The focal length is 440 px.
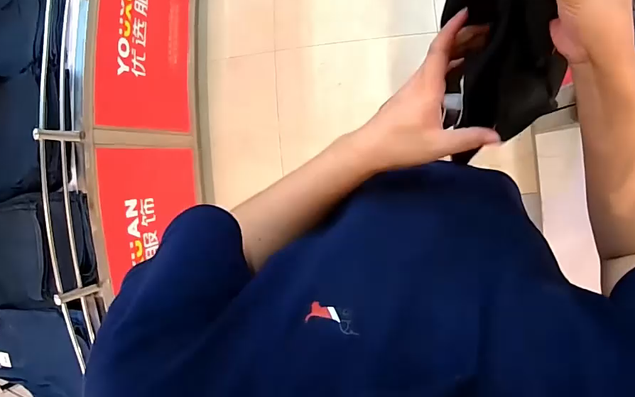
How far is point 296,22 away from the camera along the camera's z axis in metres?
1.454

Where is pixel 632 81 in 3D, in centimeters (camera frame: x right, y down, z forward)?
(22.0, -7.6, 24.1)

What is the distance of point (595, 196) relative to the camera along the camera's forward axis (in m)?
0.334

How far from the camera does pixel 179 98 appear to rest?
1.377 m

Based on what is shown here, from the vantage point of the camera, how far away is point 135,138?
115.0 centimetres

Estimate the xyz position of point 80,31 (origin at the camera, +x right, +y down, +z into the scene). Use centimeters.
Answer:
(-60.9, -37.0, 91.3)

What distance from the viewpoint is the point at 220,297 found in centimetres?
28.2

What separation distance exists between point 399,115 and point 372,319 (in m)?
0.187

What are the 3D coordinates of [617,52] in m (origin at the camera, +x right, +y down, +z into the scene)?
(0.198, -0.092, 0.229)

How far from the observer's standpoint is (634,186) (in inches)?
11.42

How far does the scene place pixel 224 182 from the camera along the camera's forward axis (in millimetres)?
1604

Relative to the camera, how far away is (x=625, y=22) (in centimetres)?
21.7

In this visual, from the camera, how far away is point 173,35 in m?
1.356
